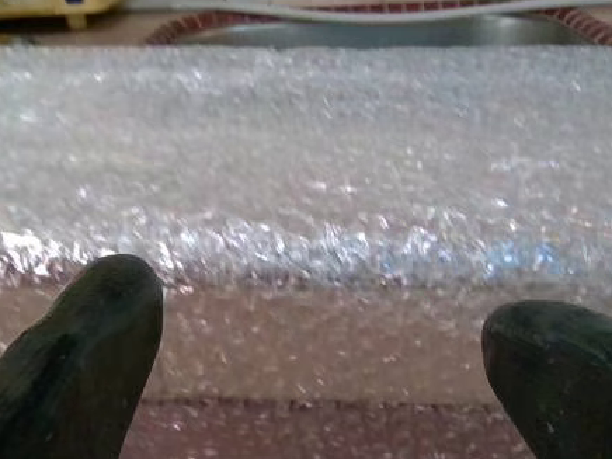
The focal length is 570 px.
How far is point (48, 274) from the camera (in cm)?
22.0
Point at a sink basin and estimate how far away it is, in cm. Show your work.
Position in the image: (477, 31)
Opposite edges: (178, 37), (570, 29)
Apparent size = sqrt((570 - 178)^2 + (37 - 29)^2) = 392 px
Actual size ≈ 39.2 cm
Depth = focal length * actual size / apparent size = 570 * 39.2 / 392 = 57.0 cm
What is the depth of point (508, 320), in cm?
9.6
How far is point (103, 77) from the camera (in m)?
0.29
